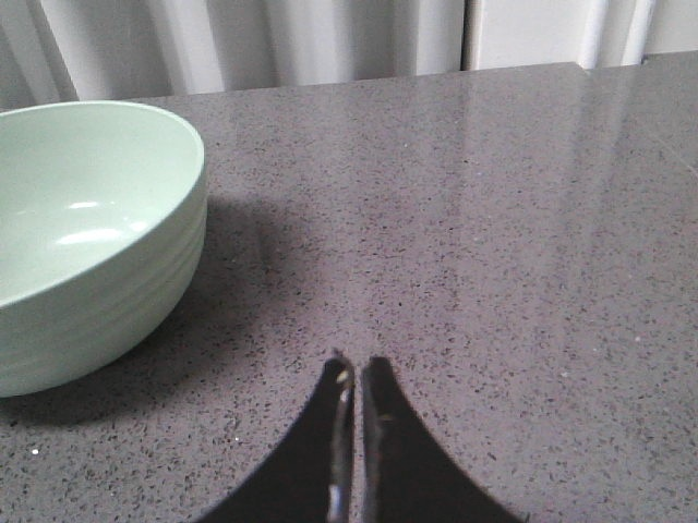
gap fingertips the bowl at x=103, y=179 = 30.0 cm
